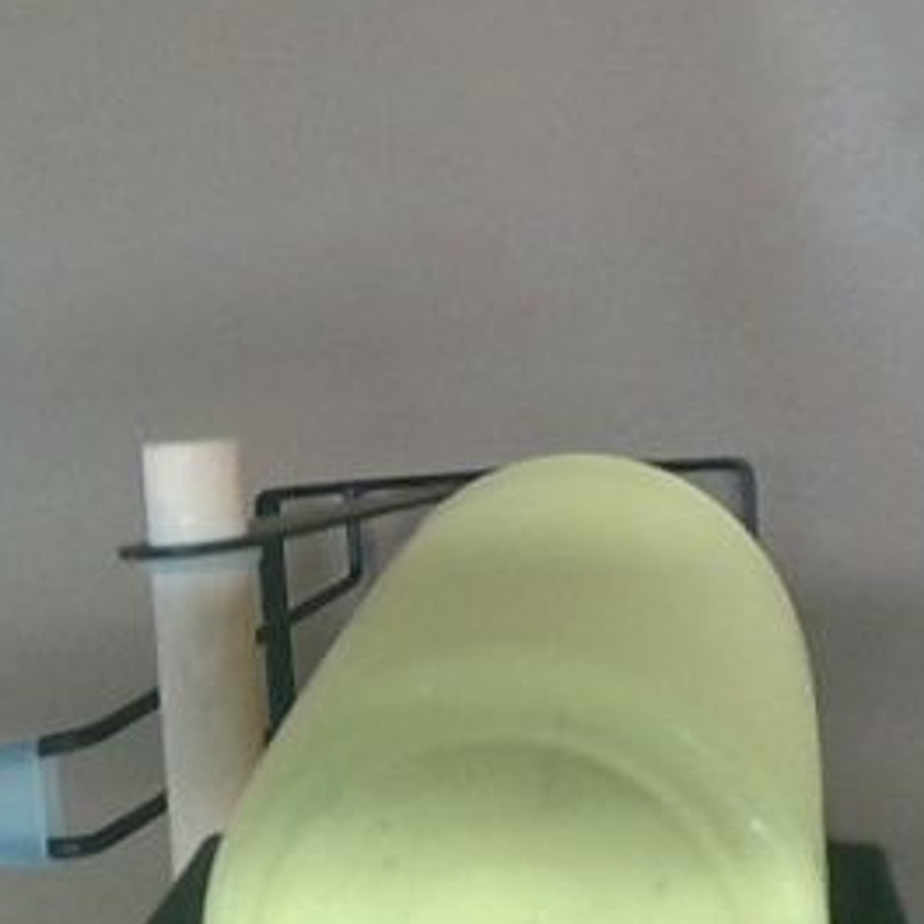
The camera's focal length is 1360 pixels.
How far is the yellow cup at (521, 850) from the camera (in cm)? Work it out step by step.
Physical size: about 5.6 cm
Edge pixels: (222, 850), (824, 850)
Apparent size = 824 - 222 = 602 px
Depth = focal length * physical size / apparent size = 1360 * 5.6 / 602 = 12.7 cm
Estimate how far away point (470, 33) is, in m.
0.362
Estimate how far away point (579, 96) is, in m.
0.357
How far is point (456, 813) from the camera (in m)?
0.121
